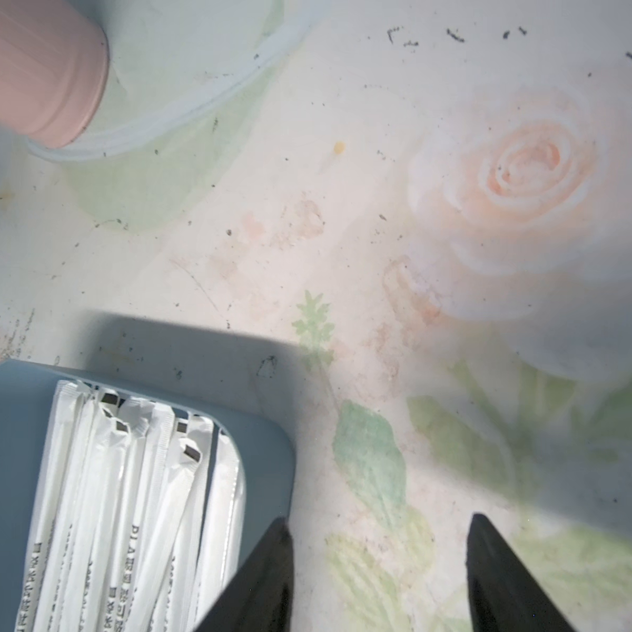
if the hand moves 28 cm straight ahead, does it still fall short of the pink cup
no
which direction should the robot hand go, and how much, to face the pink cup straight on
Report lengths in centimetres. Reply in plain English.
In the plane normal to the approach direction, the tool must move to align with the pink cup by 21.4 cm to the left and 12.7 cm up.
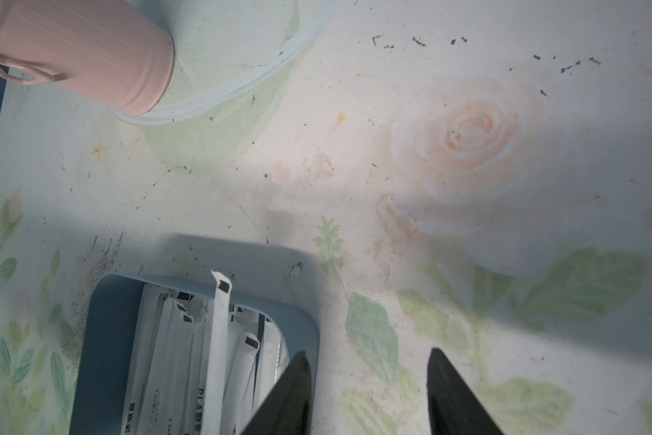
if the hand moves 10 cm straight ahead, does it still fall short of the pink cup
yes
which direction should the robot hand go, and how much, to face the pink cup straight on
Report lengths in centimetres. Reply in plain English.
In the plane normal to the approach direction, the tool must move to align with the pink cup by 22.3 cm to the left and 11.3 cm up.
